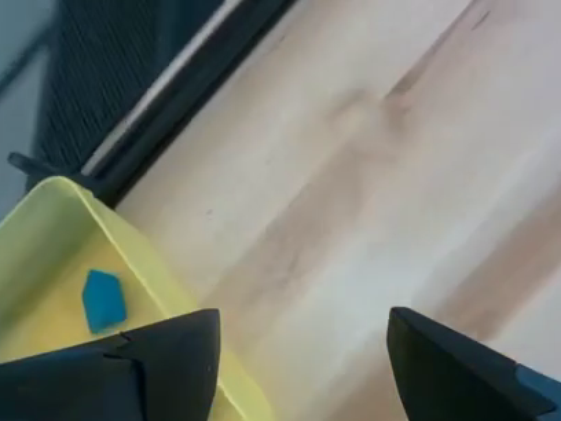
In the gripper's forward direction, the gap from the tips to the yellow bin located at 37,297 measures 18.0 centimeters.
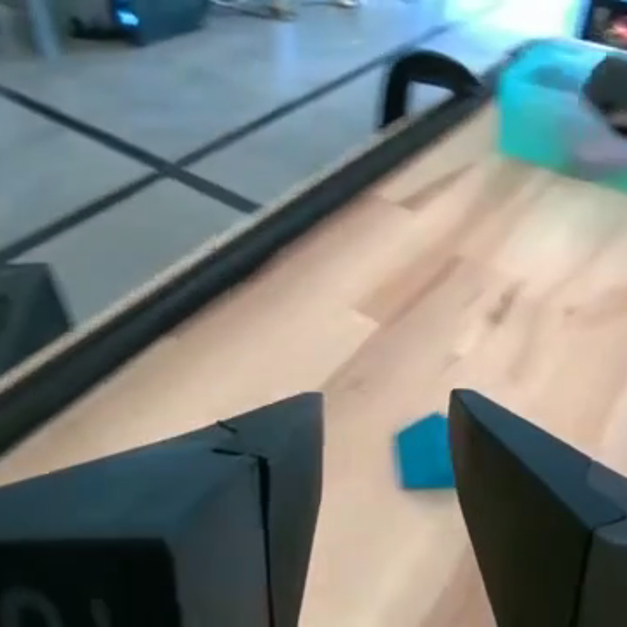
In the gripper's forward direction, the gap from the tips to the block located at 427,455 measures 13.2 centimeters.
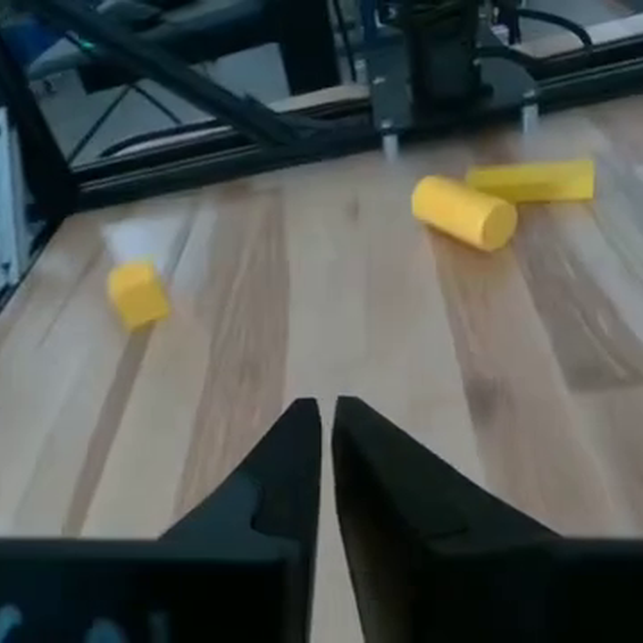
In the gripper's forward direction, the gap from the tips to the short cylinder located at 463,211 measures 25.2 centimeters.
